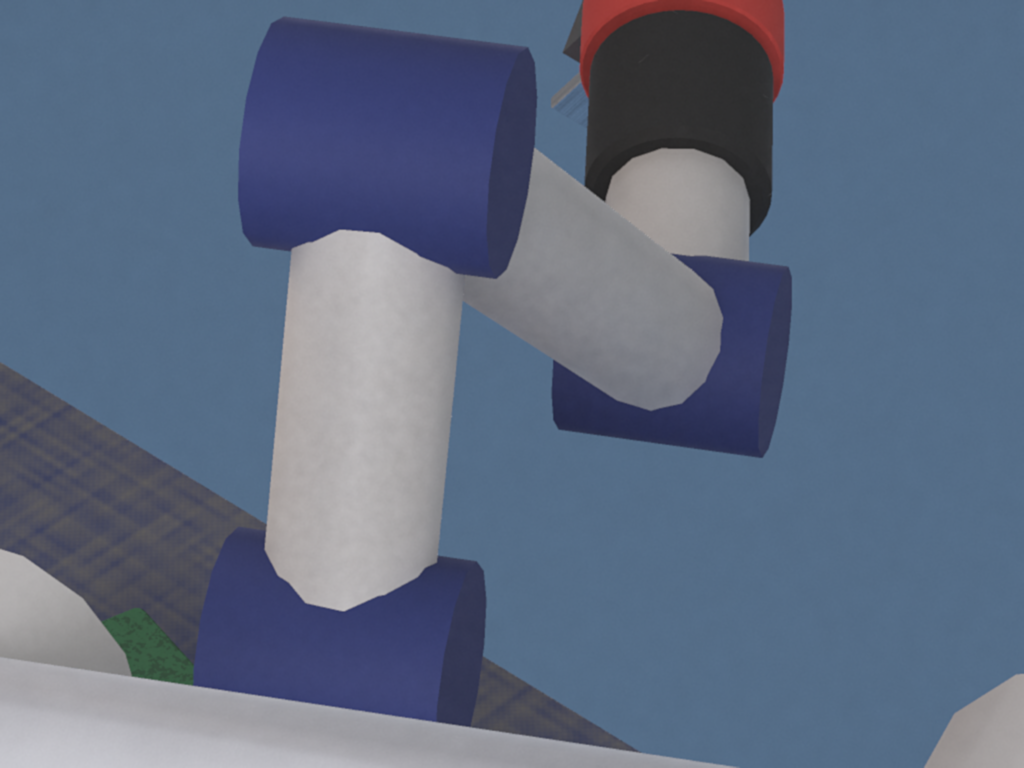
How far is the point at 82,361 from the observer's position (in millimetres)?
3168

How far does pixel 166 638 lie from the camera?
154.9 cm

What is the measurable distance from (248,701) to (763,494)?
2066 mm

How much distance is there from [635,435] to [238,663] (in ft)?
0.949

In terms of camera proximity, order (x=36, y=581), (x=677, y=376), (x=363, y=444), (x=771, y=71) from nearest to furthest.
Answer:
1. (x=36, y=581)
2. (x=363, y=444)
3. (x=677, y=376)
4. (x=771, y=71)

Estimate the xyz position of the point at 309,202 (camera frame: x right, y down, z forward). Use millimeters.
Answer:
(-54, -49, 1256)

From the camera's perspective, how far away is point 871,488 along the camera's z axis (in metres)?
3.062

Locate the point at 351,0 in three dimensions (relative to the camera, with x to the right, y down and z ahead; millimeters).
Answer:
(-120, -287, 3518)

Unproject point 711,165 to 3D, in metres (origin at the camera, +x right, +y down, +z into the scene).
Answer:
(0.067, -0.073, 1.575)

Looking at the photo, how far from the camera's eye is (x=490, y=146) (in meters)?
1.242

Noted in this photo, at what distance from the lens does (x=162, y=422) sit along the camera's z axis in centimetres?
311.6

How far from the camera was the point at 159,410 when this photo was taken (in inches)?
123.08

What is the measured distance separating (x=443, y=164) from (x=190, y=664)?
1.123 feet

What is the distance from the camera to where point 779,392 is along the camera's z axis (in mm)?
1563

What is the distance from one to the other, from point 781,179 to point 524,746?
2427mm

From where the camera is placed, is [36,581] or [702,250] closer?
[36,581]

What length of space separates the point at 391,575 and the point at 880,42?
2.235 m

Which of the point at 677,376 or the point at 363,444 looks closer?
the point at 363,444

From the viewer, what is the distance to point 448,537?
9.917 feet

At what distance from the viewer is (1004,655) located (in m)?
2.932

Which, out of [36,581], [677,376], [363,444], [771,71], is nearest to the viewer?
[36,581]

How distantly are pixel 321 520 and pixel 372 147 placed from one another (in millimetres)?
105
